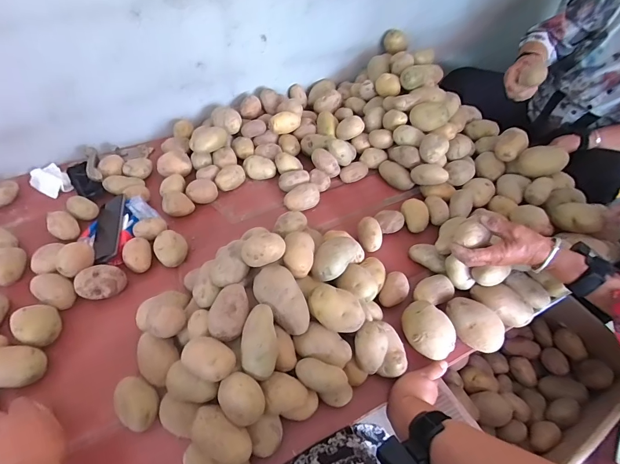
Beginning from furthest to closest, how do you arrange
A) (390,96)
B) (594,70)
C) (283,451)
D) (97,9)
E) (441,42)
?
1. (441,42)
2. (594,70)
3. (390,96)
4. (97,9)
5. (283,451)

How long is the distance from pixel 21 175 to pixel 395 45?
98.5 centimetres

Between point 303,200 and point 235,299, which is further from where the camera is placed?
point 303,200

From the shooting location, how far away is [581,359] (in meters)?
0.777

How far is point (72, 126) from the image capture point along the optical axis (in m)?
0.751

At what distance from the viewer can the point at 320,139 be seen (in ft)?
2.618

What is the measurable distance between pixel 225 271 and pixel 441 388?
0.494m

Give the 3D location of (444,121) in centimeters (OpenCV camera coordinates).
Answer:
(29.1, -23.9, 74.8)

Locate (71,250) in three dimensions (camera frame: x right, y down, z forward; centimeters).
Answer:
(-40.6, 3.2, 58.9)

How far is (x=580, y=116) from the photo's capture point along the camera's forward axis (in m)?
0.971

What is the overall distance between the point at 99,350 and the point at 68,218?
284 millimetres

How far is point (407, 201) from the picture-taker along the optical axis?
29.15 inches

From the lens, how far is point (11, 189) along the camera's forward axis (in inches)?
28.27

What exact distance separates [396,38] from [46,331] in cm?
102.7

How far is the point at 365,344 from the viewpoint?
0.499 m

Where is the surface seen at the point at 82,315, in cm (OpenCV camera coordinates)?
(-38.4, 14.1, 58.5)

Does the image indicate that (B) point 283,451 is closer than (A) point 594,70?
Yes

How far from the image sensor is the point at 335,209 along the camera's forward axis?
758 mm

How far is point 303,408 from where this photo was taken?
1.515ft

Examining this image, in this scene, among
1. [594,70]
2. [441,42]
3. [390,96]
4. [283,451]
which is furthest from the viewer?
[441,42]

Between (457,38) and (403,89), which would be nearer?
(403,89)

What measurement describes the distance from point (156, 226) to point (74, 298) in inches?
7.05

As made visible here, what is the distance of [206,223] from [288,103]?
36.6cm
